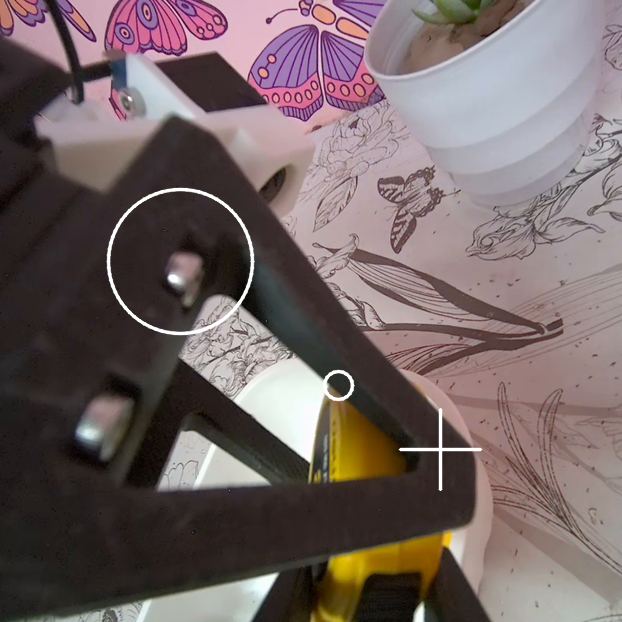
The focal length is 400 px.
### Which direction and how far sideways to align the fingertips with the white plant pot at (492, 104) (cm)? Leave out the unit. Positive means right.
6

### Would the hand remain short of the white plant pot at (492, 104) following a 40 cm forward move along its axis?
nope

